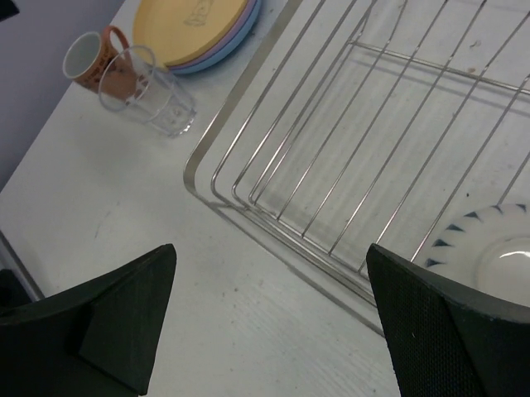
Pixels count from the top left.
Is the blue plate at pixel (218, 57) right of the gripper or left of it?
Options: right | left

left

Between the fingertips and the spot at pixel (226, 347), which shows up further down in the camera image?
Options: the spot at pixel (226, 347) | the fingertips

the spot at pixel (226, 347)

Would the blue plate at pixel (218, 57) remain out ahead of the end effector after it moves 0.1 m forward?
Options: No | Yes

Yes

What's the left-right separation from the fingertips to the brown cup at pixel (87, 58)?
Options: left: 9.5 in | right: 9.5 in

left: 9.5 in

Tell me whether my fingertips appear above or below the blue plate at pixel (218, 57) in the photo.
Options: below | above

below

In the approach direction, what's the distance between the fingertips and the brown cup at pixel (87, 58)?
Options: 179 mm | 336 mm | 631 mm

336 mm

